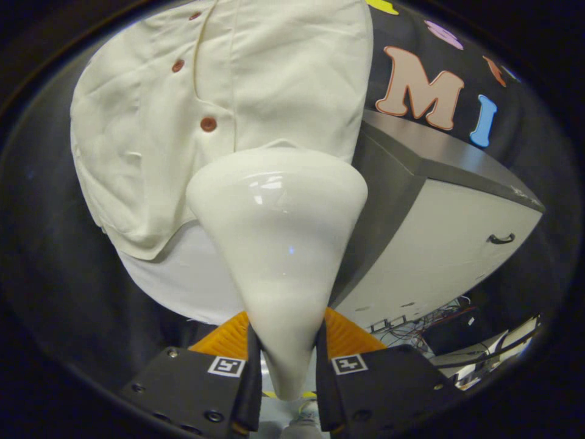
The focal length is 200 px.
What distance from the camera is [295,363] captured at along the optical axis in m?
0.085

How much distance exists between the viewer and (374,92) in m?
0.388

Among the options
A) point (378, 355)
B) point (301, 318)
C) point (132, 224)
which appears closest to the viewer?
point (378, 355)

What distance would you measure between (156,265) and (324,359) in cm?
23.4

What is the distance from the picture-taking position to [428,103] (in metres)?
0.367

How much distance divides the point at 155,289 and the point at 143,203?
0.593 feet

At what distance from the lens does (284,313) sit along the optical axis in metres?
0.091

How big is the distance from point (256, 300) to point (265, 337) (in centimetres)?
2.7

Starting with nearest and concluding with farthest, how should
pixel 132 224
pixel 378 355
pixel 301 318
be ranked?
pixel 378 355 → pixel 301 318 → pixel 132 224

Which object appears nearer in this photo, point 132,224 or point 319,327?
point 319,327

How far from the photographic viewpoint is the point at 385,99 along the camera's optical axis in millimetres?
396

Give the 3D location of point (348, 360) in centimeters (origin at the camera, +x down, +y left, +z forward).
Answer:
(6.8, -2.4, 5.9)

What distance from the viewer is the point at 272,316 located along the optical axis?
3.60 inches

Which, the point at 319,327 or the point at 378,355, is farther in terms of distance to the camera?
the point at 319,327

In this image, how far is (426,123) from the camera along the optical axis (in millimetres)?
421

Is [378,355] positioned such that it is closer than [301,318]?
Yes

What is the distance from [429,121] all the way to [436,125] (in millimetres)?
31

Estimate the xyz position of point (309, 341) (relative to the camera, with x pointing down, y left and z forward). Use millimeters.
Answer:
(80, -10, 91)

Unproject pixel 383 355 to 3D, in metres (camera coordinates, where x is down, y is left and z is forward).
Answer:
(0.067, -0.039, 0.057)

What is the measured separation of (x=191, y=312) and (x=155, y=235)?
184 millimetres

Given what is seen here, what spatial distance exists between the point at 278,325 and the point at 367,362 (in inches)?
2.07

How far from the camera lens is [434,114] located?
0.394m

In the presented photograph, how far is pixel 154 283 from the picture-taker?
8.77 inches
